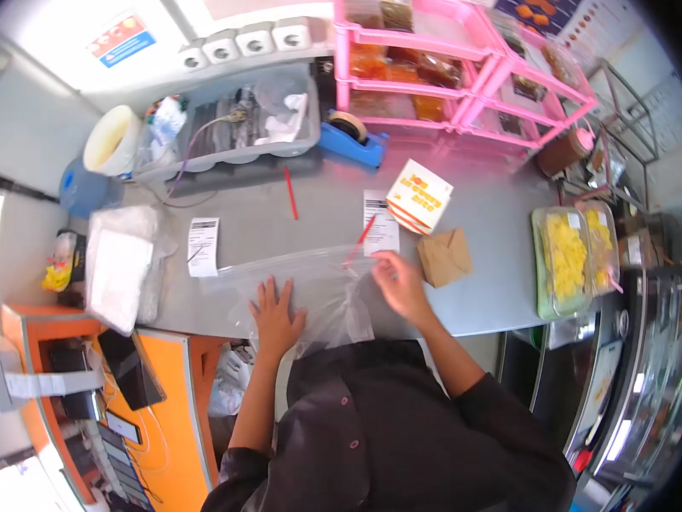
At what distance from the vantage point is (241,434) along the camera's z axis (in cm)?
34.9

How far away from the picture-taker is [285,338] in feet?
1.622

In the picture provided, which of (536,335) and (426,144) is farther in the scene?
(536,335)

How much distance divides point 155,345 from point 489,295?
2.926 ft

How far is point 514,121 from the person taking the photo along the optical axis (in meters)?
0.613

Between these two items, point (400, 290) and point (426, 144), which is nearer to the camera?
point (400, 290)

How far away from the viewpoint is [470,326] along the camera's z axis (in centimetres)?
55.9

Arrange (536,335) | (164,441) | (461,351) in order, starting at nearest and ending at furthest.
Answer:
(461,351), (164,441), (536,335)

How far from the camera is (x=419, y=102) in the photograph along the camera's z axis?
0.599 meters

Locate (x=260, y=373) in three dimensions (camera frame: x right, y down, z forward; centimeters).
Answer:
(-14.3, 21.4, 42.6)

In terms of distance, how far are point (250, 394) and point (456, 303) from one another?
19.50 inches

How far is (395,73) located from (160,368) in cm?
93.2

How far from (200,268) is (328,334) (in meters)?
0.347

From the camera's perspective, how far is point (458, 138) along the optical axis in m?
0.676

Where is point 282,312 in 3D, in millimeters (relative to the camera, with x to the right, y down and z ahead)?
(-121, 118, 527)

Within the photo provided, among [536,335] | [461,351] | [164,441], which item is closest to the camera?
[461,351]

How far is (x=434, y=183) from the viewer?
1.634 ft

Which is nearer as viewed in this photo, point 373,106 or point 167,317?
point 167,317

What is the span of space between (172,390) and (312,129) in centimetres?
73.9

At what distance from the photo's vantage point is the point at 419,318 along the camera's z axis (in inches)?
15.92

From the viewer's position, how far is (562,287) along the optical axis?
56.3cm

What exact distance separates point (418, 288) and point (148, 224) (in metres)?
0.677

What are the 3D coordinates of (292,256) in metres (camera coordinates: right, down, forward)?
(-0.111, 0.001, 0.595)
